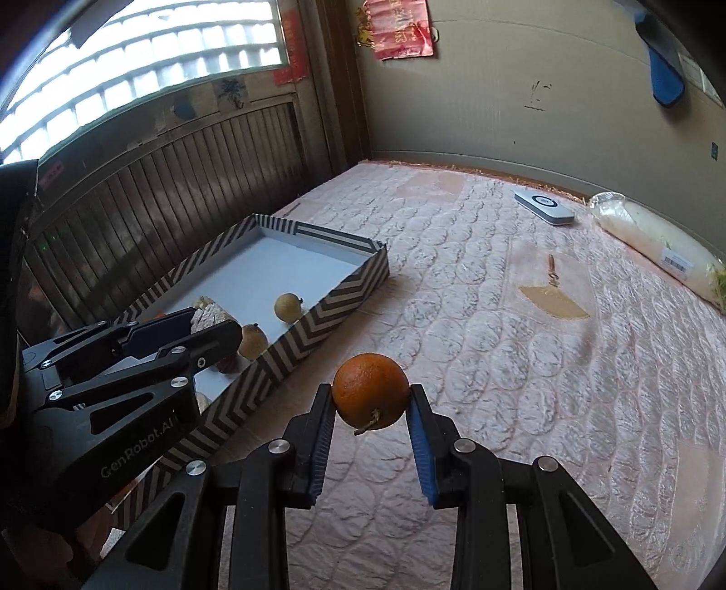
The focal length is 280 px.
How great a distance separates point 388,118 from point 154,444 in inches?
33.09

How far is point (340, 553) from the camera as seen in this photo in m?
0.114

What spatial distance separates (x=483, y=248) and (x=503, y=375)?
162mm

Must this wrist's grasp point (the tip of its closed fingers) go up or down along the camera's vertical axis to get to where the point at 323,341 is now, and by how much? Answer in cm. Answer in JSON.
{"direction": "up", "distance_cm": 2.1}

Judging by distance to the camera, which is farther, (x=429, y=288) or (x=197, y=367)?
(x=429, y=288)

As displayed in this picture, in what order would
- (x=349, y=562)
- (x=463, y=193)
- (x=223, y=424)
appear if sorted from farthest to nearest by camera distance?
(x=463, y=193)
(x=223, y=424)
(x=349, y=562)

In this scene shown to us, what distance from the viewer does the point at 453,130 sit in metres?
0.571

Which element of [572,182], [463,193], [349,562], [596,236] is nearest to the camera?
[349,562]

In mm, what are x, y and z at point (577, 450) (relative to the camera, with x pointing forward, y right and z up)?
(127, 138, -83)

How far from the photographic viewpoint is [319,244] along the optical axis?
297mm

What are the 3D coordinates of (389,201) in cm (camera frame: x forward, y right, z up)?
(39.7, 3.8, 18.5)

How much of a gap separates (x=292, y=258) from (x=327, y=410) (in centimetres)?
24.6

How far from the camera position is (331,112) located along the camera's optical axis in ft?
1.892

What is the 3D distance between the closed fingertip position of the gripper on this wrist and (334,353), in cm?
8.7

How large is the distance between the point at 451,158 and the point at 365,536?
31.15 inches

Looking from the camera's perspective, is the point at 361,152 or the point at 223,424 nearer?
the point at 223,424

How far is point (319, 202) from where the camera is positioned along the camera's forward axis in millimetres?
431

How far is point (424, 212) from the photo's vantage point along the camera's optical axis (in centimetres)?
35.6

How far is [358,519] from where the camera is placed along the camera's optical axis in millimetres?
128

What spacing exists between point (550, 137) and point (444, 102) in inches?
10.92

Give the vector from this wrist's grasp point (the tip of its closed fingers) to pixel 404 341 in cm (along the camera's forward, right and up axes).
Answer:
(8.2, 2.9, 2.2)

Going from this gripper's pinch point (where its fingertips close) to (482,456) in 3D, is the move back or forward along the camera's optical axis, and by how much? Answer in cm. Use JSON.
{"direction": "back", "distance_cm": 5.9}

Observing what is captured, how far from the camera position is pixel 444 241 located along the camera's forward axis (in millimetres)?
301

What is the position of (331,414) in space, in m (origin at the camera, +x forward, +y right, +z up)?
(0.106, -0.013, -0.036)

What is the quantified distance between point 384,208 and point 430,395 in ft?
0.968

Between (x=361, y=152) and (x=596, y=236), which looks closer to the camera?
(x=596, y=236)

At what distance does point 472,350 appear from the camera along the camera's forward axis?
7.76 inches
